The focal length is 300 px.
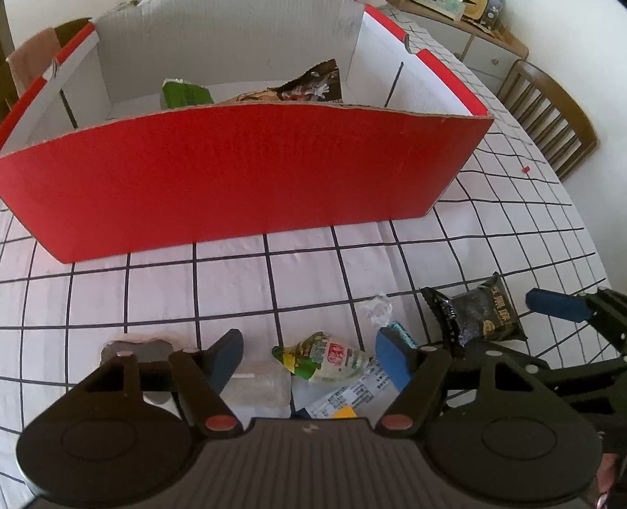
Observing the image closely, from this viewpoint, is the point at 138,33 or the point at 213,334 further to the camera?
the point at 138,33

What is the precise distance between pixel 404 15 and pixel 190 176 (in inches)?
30.82

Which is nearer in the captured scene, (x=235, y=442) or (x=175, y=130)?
(x=235, y=442)

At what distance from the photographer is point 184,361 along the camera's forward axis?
0.284ft

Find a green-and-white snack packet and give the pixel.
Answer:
[325,359]

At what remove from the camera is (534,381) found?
65 mm

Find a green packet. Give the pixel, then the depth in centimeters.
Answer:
(185,93), 21.3 centimeters

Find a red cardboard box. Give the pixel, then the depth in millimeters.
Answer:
[233,177], 131 millimeters

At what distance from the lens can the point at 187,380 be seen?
0.075m

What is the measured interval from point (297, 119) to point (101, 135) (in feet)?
0.249

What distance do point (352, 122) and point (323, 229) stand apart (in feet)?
0.315

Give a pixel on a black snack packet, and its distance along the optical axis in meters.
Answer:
[481, 313], 0.160 meters

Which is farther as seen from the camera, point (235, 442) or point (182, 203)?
point (182, 203)

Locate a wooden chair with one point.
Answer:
(549,113)

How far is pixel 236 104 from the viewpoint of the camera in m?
0.094

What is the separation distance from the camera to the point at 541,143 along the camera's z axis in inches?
29.93

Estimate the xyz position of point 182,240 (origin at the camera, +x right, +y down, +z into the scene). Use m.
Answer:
(-0.081, -0.009, 0.173)

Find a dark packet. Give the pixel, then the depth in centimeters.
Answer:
(309, 87), 18.3 centimeters

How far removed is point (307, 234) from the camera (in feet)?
0.650

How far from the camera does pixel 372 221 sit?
0.690ft

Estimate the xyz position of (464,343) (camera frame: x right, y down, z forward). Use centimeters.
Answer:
(8.9, 5.1, 15.5)

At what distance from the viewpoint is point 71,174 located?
95 mm

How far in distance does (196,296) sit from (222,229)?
0.140 feet
